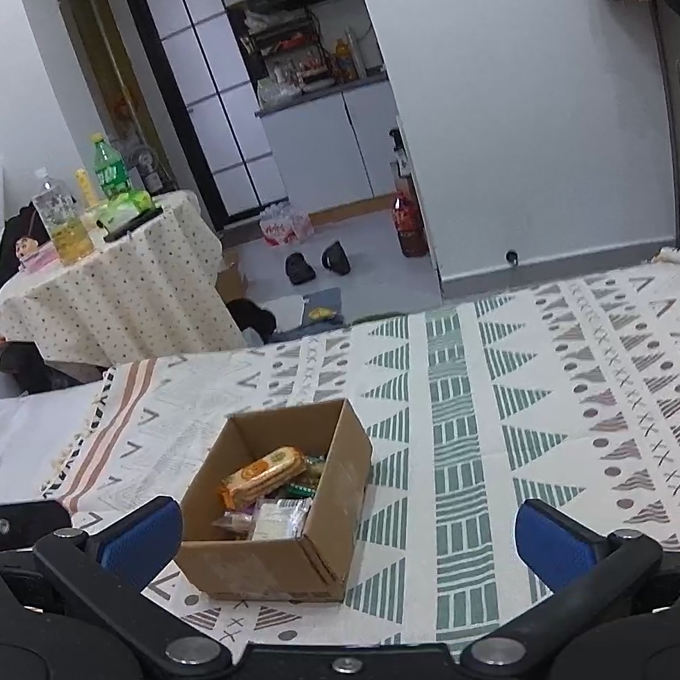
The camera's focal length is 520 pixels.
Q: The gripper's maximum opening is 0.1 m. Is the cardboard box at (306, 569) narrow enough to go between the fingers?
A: Nope
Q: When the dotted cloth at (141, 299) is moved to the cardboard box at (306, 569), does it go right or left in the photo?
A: Right
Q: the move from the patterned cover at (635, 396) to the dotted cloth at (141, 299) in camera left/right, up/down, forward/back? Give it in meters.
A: Left 0.798 m; up 0.194 m; forward 0.535 m
